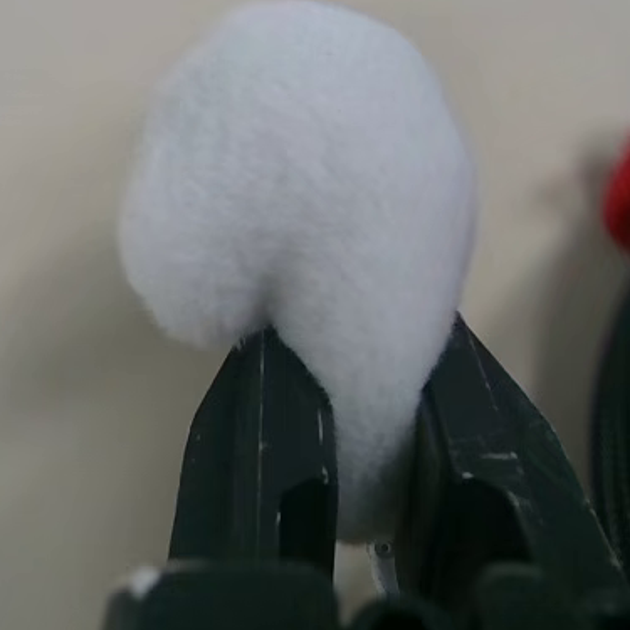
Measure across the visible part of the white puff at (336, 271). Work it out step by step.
True size ~ 3.9 cm
Edges: (123, 212), (456, 305)
Size in the image = sqrt((456 - 123)**2 + (305 - 212)**2) = 346 px
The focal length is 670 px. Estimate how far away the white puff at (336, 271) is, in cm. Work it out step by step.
Distance from the camera = focal length * true size / size in the image = 670 * 3.9 / 346 = 7.6 cm
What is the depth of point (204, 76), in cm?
7.5
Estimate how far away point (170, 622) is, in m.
0.05
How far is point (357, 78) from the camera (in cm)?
7.2
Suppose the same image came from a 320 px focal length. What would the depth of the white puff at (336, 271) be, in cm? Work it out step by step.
Distance from the camera = focal length * true size / size in the image = 320 * 3.9 / 346 = 3.6 cm
